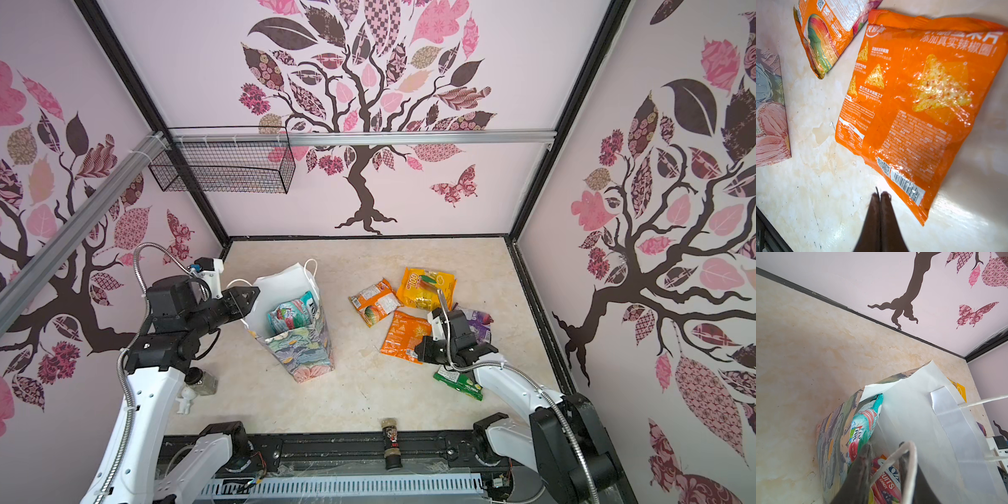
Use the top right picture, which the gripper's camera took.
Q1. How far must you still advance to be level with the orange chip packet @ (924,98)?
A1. 0.045m in the pointing direction.

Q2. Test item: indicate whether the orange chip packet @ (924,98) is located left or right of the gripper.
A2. Should be right.

